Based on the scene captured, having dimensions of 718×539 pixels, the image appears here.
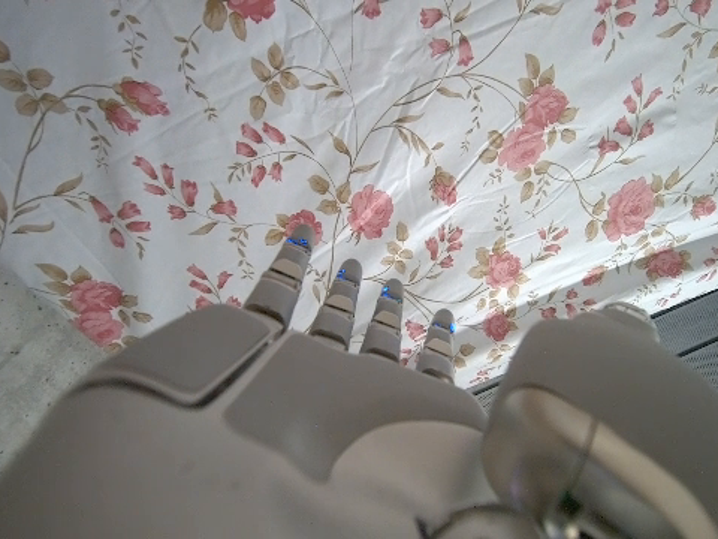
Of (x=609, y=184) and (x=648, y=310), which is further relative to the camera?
(x=648, y=310)

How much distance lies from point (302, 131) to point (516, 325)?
433 millimetres

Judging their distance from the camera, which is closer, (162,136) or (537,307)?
(162,136)

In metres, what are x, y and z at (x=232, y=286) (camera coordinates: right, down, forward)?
(-0.163, 0.022, 0.460)

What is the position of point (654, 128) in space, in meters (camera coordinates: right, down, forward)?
(0.395, -0.175, 0.408)

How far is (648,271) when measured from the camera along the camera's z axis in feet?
1.71

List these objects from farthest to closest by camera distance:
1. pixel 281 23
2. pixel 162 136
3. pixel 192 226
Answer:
pixel 192 226
pixel 162 136
pixel 281 23

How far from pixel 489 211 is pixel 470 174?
0.06 metres

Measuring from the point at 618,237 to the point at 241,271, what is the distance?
0.55 metres

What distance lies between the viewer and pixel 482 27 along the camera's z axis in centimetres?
34.9

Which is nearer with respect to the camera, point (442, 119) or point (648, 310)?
point (442, 119)

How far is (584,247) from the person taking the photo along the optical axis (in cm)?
46.9

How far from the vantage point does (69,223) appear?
1.335ft

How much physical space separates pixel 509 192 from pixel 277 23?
1.049 feet

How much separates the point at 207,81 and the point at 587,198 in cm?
48.5

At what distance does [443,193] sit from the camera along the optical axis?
0.43m

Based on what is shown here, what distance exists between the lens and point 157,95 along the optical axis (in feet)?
1.17

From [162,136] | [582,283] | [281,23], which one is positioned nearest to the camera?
[281,23]

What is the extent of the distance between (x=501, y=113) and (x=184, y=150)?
36.0 cm

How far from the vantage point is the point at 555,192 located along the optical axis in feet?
1.43

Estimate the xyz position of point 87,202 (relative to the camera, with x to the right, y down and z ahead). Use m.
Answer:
(-0.290, -0.066, 0.400)

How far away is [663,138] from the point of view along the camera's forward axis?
0.41 m

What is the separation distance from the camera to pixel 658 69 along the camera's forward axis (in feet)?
1.24
